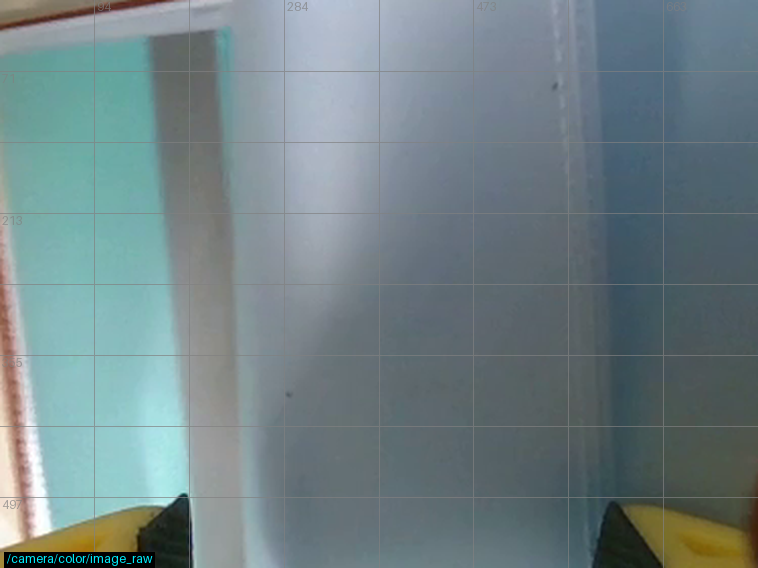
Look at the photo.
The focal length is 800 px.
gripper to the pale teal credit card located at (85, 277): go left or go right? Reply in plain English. Looks like left.
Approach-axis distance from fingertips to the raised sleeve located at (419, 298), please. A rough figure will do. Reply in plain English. Close to 6 mm.
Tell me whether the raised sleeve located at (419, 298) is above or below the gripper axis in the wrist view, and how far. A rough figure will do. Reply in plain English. Looks like 30 mm up.
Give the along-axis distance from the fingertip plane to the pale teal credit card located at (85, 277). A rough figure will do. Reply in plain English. Roughly 48 mm.
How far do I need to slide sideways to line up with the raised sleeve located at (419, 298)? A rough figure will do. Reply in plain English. 3 mm right, more or less.
